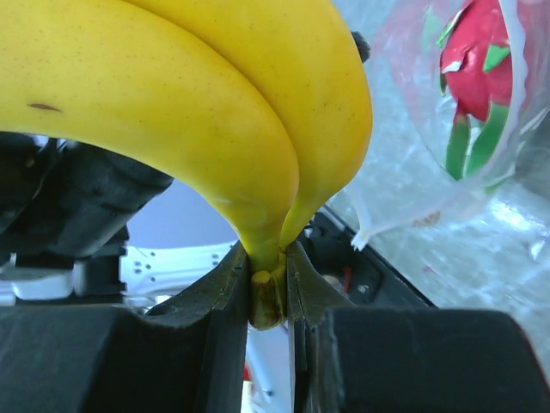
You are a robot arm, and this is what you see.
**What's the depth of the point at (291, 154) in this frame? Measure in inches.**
3.9 inches.

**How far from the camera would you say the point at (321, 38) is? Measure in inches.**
3.3 inches.

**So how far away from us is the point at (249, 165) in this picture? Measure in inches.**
3.6 inches.

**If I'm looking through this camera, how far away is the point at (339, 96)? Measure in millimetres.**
93 millimetres.

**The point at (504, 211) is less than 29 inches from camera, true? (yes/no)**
Yes.

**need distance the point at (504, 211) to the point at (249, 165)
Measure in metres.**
0.323 metres.

